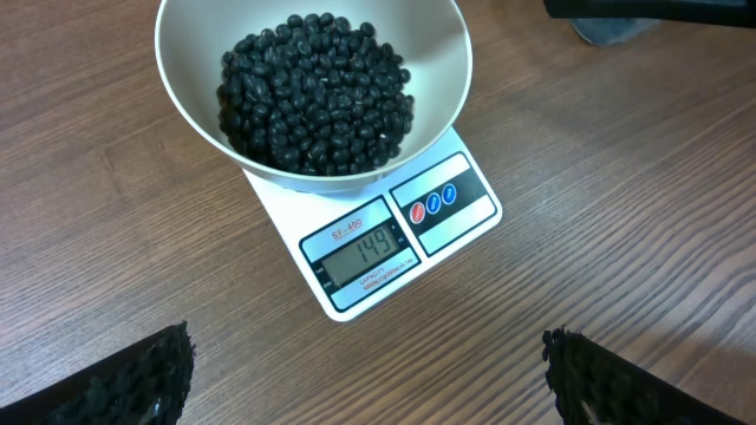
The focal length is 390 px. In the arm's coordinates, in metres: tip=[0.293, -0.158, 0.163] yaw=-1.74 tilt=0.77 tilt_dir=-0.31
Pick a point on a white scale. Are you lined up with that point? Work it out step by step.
White scale: pixel (369, 235)
Spot straight below the gripper: (343, 338)
Error right in the picture ≈ 0.015 m
Error up in the picture ≈ 0.068 m
Picture right, in the arm's axes = (cos(yaw), sin(yaw)) = (cos(-1.74), sin(-1.74)) = (-0.168, -0.986)
Picture up, in the arm's axes = (-sin(yaw), cos(yaw)) = (0.986, -0.168)
Move = error right × picture right + error up × picture up = 0.015 × (-0.168, -0.986) + 0.068 × (0.986, -0.168) = (0.065, -0.026) m
Goal = tip + move = (0.293, -0.158) + (0.065, -0.026) = (0.358, -0.184) m
Distance to move = √(0.065² + (-0.026)²) = 0.070 m
Lined up (within 0.02 m)? 0.070 ≥ 0.02, so no
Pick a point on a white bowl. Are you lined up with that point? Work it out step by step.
White bowl: pixel (201, 27)
Spot straight below the gripper: (343, 338)
Error right in the picture ≈ -0.095 m
Error up in the picture ≈ 0.176 m
Picture right, in the arm's axes = (cos(yaw), sin(yaw)) = (cos(-1.74), sin(-1.74)) = (-0.168, -0.986)
Picture up, in the arm's axes = (-sin(yaw), cos(yaw)) = (0.986, -0.168)
Move = error right × picture right + error up × picture up = -0.095 × (-0.168, -0.986) + 0.176 × (0.986, -0.168) = (0.189, 0.064) m
Goal = tip + move = (0.293, -0.158) + (0.189, 0.064) = (0.482, -0.094) m
Distance to move = √(0.189² + 0.064²) = 0.200 m
Lined up (within 0.02 m)? 0.200 ≥ 0.02, so no
